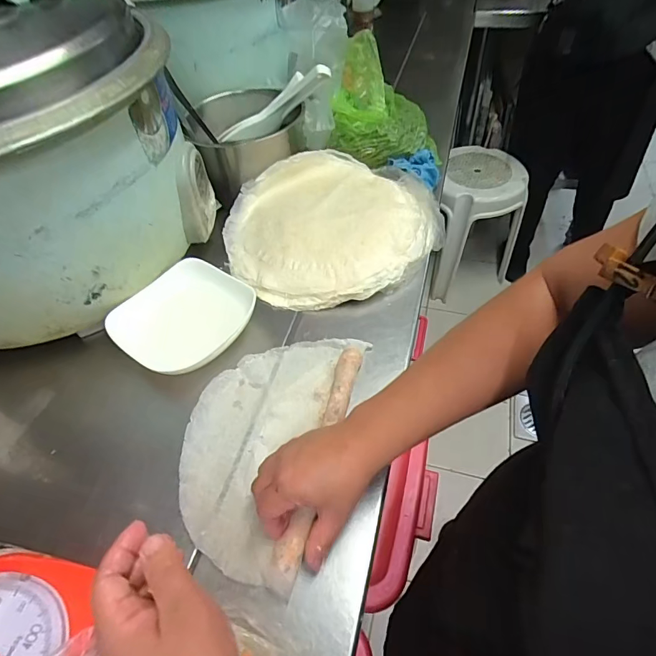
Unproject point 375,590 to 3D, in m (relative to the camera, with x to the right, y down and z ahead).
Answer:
(0.062, 0.346, 0.559)

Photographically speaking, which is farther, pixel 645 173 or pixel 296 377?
pixel 645 173

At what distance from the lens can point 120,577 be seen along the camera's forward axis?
246 millimetres

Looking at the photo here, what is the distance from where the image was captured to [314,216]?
1.917 ft

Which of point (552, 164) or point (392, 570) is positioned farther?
point (552, 164)

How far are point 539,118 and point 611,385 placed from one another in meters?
1.316

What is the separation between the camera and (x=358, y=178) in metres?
0.648

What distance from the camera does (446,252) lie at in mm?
1463

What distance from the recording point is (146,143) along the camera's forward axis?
0.462 m

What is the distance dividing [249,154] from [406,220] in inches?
10.27

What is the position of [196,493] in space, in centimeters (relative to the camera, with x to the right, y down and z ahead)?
(-12.3, 15.5, 39.7)

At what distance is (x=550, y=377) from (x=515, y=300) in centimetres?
9.3

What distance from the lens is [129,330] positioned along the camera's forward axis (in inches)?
21.54

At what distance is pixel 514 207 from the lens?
1347mm

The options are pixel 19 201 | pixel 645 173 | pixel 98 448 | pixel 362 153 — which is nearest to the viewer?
pixel 19 201

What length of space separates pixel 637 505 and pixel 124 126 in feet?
1.638

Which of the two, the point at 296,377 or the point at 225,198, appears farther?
the point at 225,198

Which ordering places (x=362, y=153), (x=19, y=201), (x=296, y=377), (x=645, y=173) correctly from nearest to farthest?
(x=19, y=201) → (x=296, y=377) → (x=362, y=153) → (x=645, y=173)

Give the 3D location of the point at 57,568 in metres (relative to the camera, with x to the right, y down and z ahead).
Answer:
(-0.204, 0.181, 0.319)

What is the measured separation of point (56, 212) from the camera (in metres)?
0.402

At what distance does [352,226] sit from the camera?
55.3 centimetres

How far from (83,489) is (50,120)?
1.365 ft

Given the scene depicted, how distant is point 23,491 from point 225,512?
0.971 ft
